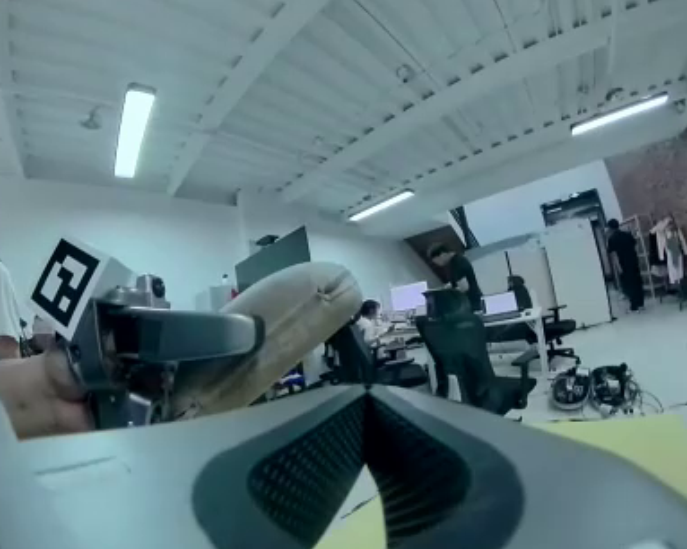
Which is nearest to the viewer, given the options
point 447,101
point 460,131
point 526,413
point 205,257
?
point 526,413

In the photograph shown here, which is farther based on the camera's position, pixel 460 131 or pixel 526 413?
pixel 460 131

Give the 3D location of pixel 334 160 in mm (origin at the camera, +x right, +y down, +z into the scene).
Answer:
(-126, -1368, 3078)

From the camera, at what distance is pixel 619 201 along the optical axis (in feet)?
13.170

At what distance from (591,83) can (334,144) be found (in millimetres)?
2977

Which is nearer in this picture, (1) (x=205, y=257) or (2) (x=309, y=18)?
(2) (x=309, y=18)

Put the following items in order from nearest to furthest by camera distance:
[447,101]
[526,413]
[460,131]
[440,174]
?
1. [526,413]
2. [447,101]
3. [460,131]
4. [440,174]

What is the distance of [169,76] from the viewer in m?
1.567

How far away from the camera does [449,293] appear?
1388 mm

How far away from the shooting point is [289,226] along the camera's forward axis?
3.985 m

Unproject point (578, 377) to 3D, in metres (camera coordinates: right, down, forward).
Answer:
(1.944, 0.917, 1.718)

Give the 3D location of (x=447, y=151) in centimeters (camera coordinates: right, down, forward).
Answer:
(140.1, -167.8, 327.0)

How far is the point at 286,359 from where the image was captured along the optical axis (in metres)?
0.175

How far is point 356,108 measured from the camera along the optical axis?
2.296m

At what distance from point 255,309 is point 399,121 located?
2.811 metres

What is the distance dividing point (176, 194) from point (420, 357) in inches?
150.33

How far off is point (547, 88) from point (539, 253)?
291.4cm

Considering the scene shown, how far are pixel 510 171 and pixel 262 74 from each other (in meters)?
3.516

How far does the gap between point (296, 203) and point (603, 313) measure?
17.705 ft

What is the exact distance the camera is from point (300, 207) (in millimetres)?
4196

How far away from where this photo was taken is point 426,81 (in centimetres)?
196.3

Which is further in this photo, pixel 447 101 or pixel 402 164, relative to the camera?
pixel 402 164

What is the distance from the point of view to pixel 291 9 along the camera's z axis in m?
1.174
